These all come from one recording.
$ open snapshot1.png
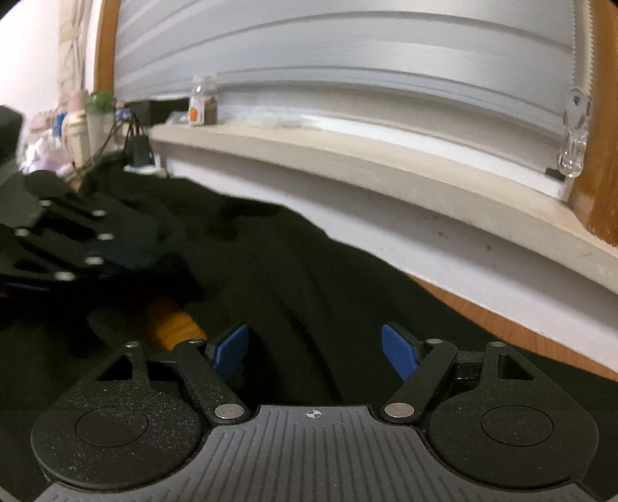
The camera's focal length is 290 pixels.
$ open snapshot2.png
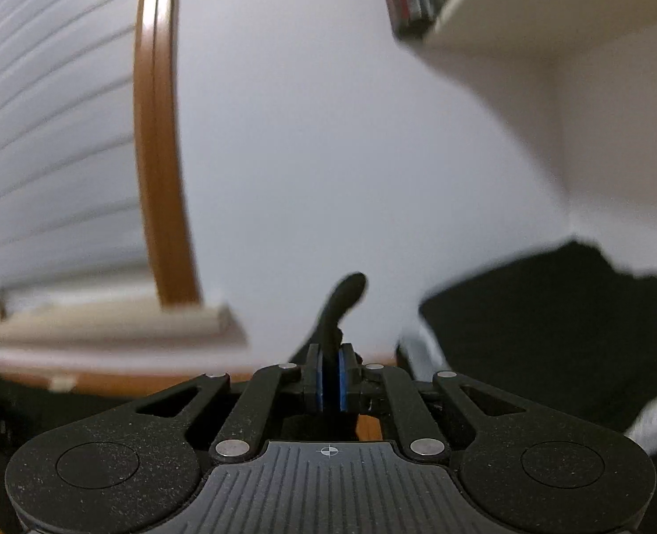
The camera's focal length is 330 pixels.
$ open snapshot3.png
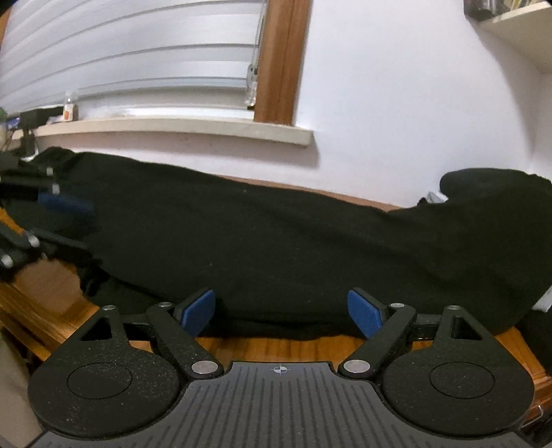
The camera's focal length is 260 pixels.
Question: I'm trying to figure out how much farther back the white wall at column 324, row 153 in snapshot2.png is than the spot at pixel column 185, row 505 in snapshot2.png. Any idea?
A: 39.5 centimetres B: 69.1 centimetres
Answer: A

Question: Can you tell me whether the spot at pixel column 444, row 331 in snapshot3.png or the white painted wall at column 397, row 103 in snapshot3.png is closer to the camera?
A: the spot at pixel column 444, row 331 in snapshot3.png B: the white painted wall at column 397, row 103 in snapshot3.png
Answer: A

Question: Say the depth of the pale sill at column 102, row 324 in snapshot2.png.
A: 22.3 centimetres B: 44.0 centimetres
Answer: B

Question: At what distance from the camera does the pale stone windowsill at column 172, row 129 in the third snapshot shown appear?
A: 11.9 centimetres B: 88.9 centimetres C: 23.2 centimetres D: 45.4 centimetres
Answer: D

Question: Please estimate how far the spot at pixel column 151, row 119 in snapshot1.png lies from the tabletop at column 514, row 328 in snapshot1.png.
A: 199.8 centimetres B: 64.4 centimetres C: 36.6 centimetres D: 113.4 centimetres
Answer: B

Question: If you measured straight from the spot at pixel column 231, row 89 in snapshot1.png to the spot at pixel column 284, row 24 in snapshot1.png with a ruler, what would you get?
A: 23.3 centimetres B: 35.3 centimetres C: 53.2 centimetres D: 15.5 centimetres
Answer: D

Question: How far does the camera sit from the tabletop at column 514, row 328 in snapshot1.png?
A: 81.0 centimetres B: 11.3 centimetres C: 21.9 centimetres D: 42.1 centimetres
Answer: C

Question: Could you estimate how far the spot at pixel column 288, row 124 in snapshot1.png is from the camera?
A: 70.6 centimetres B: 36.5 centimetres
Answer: B

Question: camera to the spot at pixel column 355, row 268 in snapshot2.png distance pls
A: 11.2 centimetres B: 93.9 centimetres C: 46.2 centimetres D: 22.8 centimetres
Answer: C

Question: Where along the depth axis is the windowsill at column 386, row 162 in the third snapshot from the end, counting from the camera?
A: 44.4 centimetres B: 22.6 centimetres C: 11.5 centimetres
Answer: B

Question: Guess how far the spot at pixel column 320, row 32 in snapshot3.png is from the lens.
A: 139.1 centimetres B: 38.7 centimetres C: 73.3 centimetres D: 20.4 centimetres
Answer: B

